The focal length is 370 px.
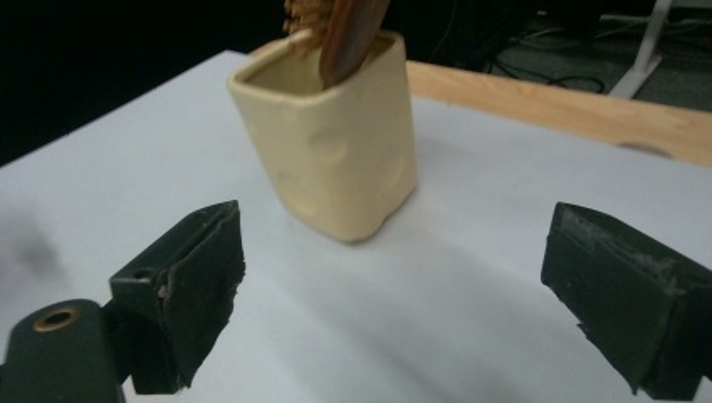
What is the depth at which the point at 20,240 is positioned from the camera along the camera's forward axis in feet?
1.04

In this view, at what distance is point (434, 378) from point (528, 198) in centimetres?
13.4

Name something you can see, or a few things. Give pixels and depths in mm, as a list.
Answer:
- brush handle (350, 32): 151 mm
- cup (336, 143): 183 mm

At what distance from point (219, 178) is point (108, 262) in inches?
4.22

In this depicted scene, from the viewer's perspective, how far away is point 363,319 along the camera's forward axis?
8.01 inches

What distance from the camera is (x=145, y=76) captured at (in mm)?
1082

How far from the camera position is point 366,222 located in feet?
0.75

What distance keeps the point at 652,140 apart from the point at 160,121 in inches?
19.21

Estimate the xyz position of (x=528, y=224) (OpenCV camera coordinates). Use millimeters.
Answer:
(108, 15, 228)

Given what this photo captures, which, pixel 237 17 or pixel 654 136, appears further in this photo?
pixel 237 17

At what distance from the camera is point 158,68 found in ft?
3.61

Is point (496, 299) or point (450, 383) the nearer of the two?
point (450, 383)

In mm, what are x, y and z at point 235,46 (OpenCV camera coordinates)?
(-407, -528, 1238)

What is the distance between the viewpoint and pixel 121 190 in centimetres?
34.5

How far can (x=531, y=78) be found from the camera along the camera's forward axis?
1475mm

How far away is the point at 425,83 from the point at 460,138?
0.14 m

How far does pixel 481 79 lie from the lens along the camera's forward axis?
1.309 feet
